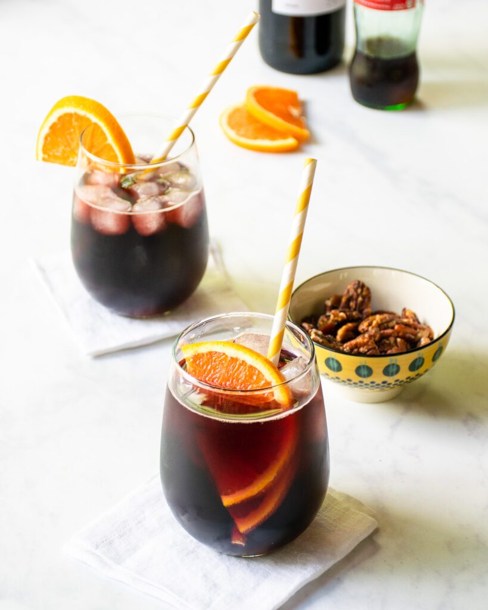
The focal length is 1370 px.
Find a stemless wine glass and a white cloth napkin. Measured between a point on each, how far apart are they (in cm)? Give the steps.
Stemless wine glass: at (245, 445), depth ≈ 72.8 cm
White cloth napkin: at (124, 329), depth ≈ 97.6 cm
Offset across the image ≈ 10.3 cm
Depth offset = 97.6 - 72.8 = 24.8 cm
Straight-line distance = sqrt(offset across the image^2 + depth offset^2) = sqrt(10.3^2 + 24.8^2) = 26.9 cm
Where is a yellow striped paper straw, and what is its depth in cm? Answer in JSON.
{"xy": [291, 262], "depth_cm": 75.0}
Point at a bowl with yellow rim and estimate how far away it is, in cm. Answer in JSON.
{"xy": [387, 298], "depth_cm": 94.5}
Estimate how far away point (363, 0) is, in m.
1.23
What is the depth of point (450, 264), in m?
1.05
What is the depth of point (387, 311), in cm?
94.6
